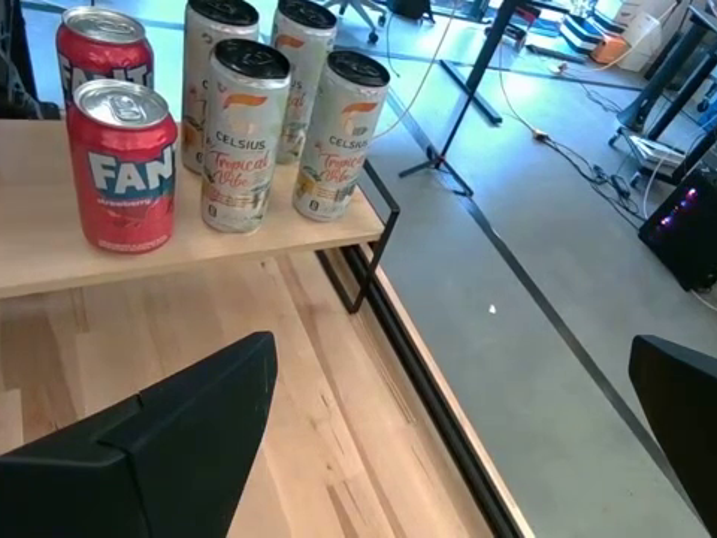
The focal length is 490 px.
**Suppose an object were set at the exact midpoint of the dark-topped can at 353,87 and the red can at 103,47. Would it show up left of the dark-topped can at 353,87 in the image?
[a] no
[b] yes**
[b] yes

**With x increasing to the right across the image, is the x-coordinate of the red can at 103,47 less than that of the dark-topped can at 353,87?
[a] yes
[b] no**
[a] yes

